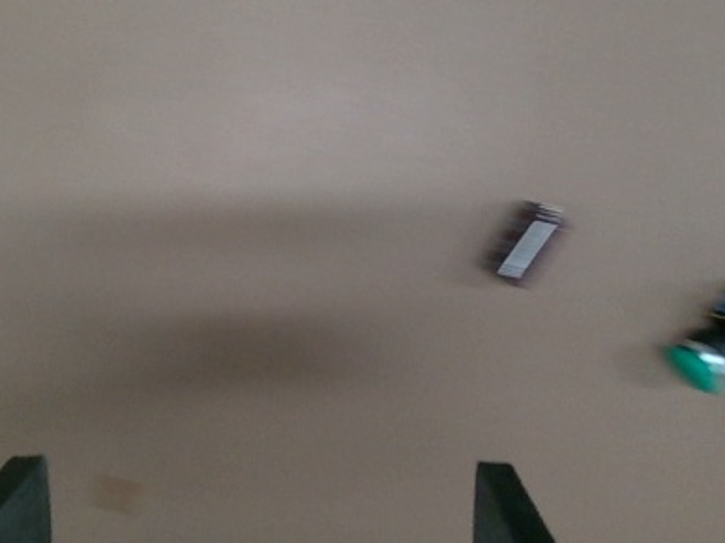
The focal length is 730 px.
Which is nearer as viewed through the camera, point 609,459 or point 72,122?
point 72,122

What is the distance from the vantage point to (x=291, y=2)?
447 mm

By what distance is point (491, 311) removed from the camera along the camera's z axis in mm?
493

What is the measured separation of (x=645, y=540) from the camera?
53.1cm

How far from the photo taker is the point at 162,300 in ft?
1.539

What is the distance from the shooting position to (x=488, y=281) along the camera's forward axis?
1.606ft

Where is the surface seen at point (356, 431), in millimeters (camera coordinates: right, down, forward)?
(-5, 107, 497)

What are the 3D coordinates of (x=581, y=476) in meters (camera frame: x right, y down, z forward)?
(0.149, 0.140, 0.519)

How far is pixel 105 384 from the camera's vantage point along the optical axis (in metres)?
0.474

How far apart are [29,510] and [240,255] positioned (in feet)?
1.096

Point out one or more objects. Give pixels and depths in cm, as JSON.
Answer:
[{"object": "dark cylinder", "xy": [527, 242], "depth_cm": 46.8}, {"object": "green-capped button", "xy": [724, 336], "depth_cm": 49.1}]

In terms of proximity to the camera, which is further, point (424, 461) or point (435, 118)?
point (424, 461)

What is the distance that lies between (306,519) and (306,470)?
34 millimetres

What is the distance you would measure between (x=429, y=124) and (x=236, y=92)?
126mm

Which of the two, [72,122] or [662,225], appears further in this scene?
[662,225]

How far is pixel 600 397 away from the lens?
1.676ft

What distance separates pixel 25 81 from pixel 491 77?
0.299 meters

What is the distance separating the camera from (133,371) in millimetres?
475
